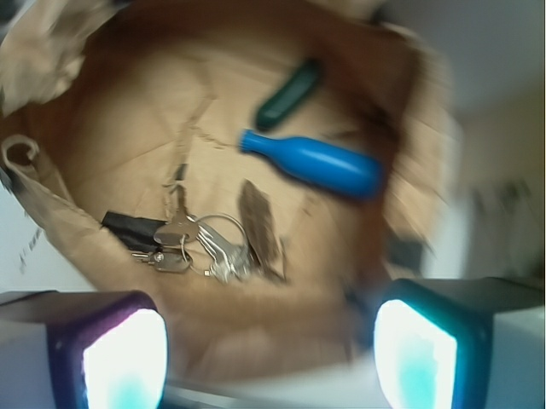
Report the depth value at the surface at (359, 129). [cm]

Maybe 25.0 cm.

How far does the surface at (127, 146) lie from the point of view of this shot? [cm]

21.9 cm from the camera.

Please tell me the depth of the surface at (212, 141) as seen from the camera. [cm]

Somewhere near 23.3 cm.

Say how far the surface at (229, 164) is from the surface at (272, 221). [cm]

Somewhere around 5.9 cm.

How far away does the surface at (272, 394) sit from the point where this was shot? [cm]

I'd estimate 22.4 cm.

